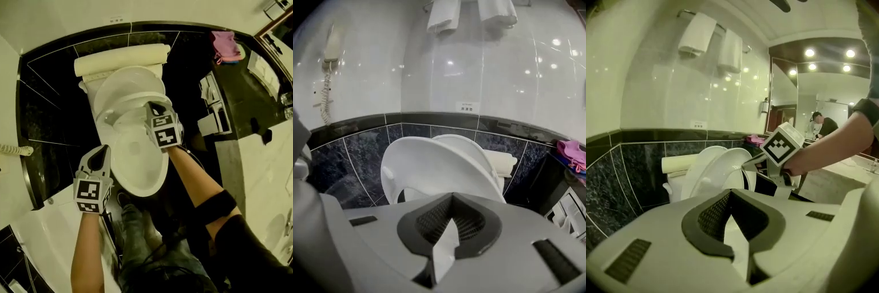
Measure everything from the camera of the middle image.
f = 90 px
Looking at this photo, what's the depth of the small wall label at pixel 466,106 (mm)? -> It's roughly 332 mm from the lens.
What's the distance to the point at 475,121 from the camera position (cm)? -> Roughly 33.3 cm.
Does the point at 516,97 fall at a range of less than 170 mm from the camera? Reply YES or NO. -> NO.
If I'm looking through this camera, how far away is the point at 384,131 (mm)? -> It's about 452 mm away.
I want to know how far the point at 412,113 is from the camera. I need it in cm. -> Close to 47.6 cm.
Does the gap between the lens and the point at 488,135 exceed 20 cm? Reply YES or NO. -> YES.
